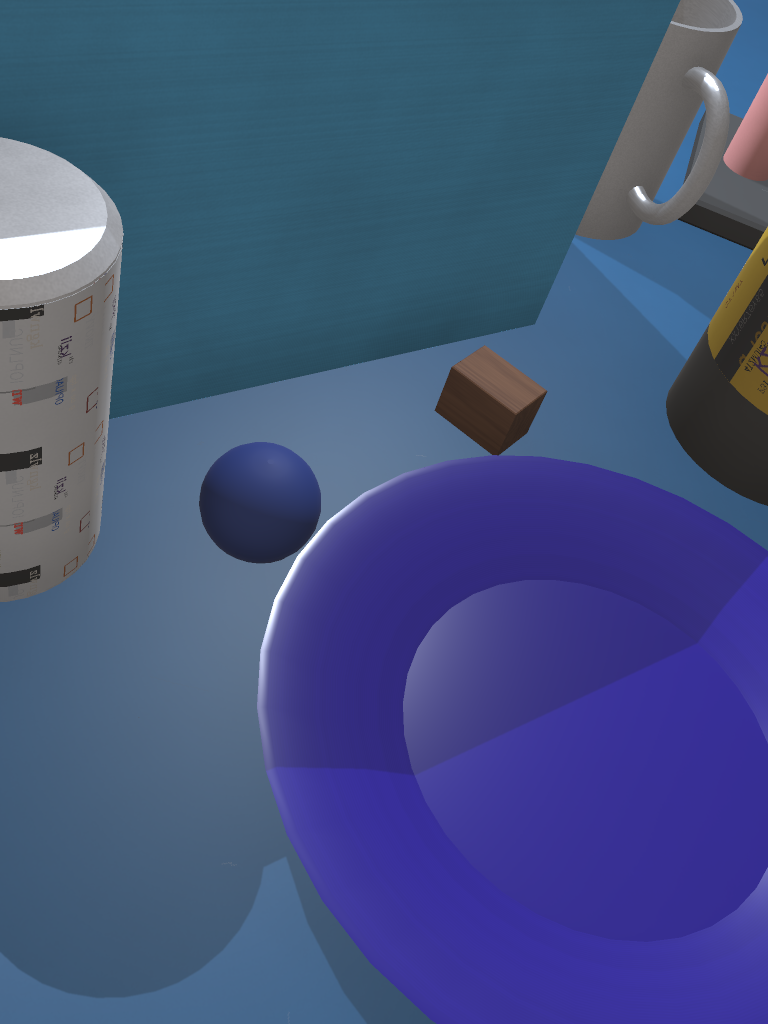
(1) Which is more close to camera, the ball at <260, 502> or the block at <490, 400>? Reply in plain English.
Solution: Measured from the camera, the closer of the ball at <260, 502> and the block at <490, 400> is the ball.
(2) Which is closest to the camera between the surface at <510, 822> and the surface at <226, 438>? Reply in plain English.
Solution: In the comparison between the surface at <510, 822> and the surface at <226, 438>, the closer to the camera is the surface at <510, 822>.
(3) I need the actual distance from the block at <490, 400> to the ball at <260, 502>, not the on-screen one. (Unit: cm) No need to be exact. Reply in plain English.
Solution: The ball at <260, 502> lies at a distance from the block at <490, 400> of about 12 centimeters.
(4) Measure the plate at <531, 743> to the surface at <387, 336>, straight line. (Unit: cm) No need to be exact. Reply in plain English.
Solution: A straight line from the plate at <531, 743> to the surface at <387, 336> would be 18 centimeters long.
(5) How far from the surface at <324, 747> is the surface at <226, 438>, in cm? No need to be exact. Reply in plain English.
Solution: Straight-line distance, the surface at <226, 438> to the surface at <324, 747>: 14 centimeters.
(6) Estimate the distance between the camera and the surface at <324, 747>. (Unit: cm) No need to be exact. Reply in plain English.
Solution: The depth at the surface at <324, 747> is 31 centimeters.
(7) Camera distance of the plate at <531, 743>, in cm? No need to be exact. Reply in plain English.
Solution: The distance from the camera to the plate at <531, 743> comes out to 34 centimeters.
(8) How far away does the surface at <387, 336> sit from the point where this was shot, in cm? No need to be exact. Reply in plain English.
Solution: In this image, the depth of the surface at <387, 336> is roughly 44 centimeters.
